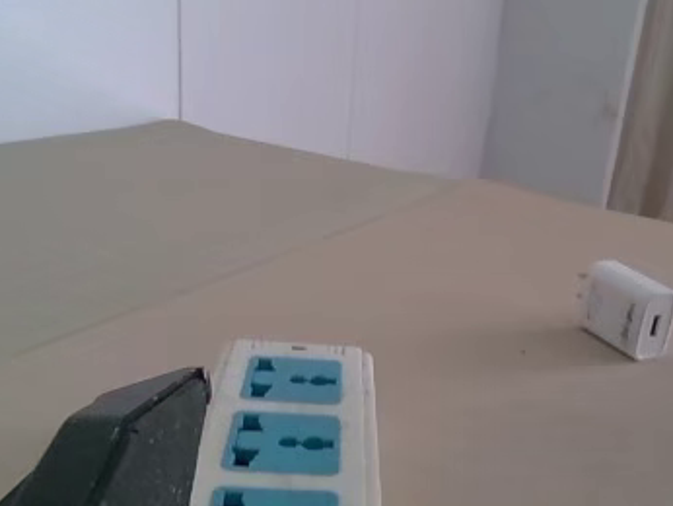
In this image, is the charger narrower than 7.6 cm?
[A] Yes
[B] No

[A]

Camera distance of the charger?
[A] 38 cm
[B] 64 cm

[A]

